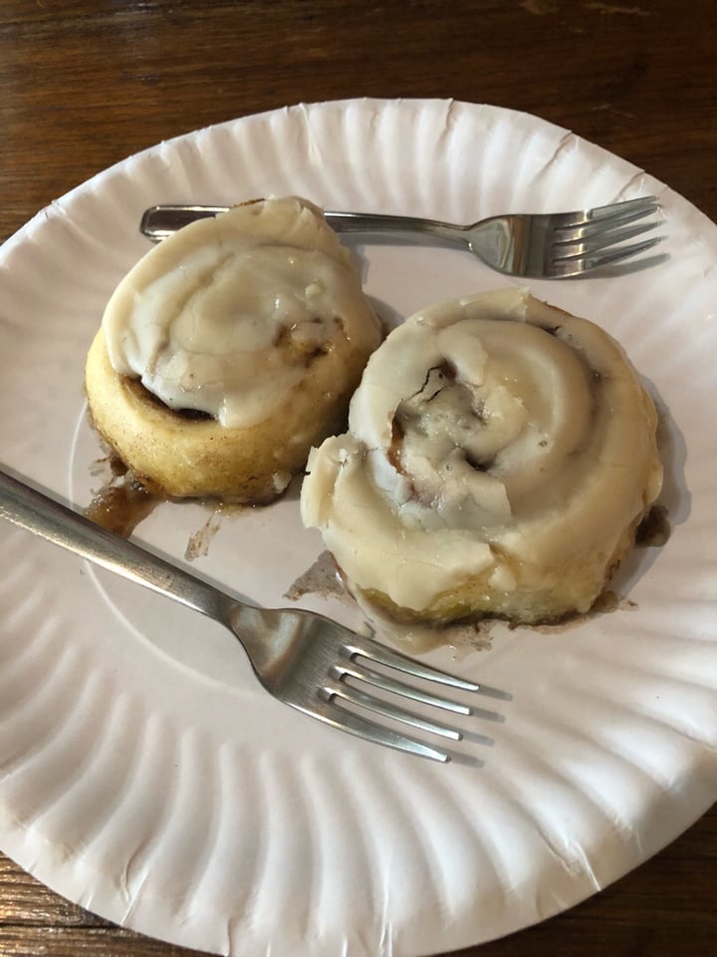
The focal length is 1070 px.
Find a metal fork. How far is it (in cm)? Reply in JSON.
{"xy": [490, 236], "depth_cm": 36.1}
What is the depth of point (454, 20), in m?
0.445
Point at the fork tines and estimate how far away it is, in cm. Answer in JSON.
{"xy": [378, 693], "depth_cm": 29.2}
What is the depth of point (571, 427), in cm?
28.7
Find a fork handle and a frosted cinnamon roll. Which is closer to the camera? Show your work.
Fork handle: at (340, 221), depth ≈ 37.2 cm
Frosted cinnamon roll: at (486, 466), depth ≈ 28.7 cm
Comparison: 28.7 < 37.2
Answer: frosted cinnamon roll
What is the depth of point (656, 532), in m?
0.303
